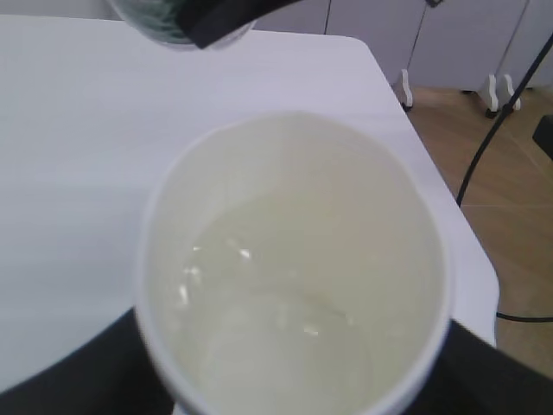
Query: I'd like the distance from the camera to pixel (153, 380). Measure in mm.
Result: 85
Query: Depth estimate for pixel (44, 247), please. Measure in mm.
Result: 245
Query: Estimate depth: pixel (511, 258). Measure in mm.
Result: 1171
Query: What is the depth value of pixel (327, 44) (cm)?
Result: 49.2
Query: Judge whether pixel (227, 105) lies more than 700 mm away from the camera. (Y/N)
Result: N.
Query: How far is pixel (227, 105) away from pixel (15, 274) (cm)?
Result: 21.3
